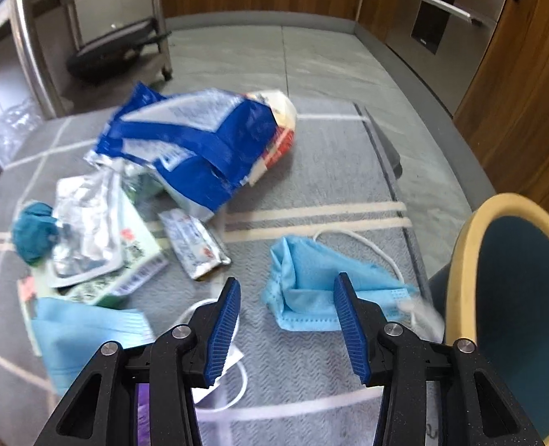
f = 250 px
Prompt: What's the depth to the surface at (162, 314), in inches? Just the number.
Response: 5.4

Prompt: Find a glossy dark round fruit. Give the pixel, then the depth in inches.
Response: Glossy dark round fruit not found

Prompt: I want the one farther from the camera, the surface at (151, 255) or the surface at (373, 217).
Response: surface at (373, 217)

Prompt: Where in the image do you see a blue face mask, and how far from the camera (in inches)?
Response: (309, 290), 4.7 inches

